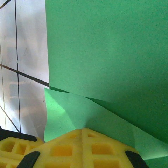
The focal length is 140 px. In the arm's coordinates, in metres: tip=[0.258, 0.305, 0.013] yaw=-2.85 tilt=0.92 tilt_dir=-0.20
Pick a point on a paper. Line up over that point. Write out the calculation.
Paper: pixel (117, 52)
Going straight down, the gripper lands at: (87, 134)
Gap right in the image ≈ 0.025 m
Gap up in the image ≈ 0.053 m
Image right, in the arm's axes = (cos(yaw), sin(yaw)) = (cos(-2.85), sin(-2.85)) = (-0.958, -0.287)
Image up, in the arm's axes = (-sin(yaw), cos(yaw)) = (0.287, -0.958)
Move = gap right × image right + gap up × image up = 0.025 × (-0.958, -0.287) + 0.053 × (0.287, -0.958) = (-0.009, -0.058) m
Goal = tip + move = (0.258, 0.305) + (-0.009, -0.058) = (0.249, 0.247) m
Length of the move = √((-0.009)² + (-0.058)²) = 0.059 m
Lined up before the move (within 0.02 m)? 0.059 ≥ 0.02, so no
